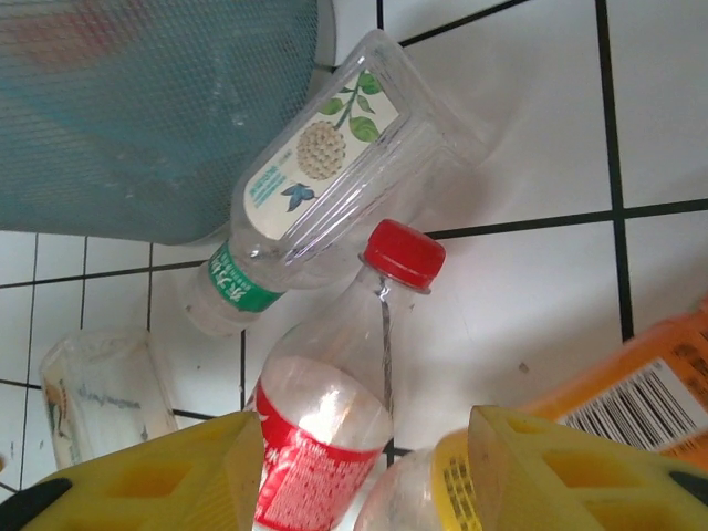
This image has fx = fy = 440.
Q: Suppose the camera sits at the origin with axes x right, y up, z forward. Where, in meters, is the red-capped bottle?
A: -0.011, -0.050, 0.163
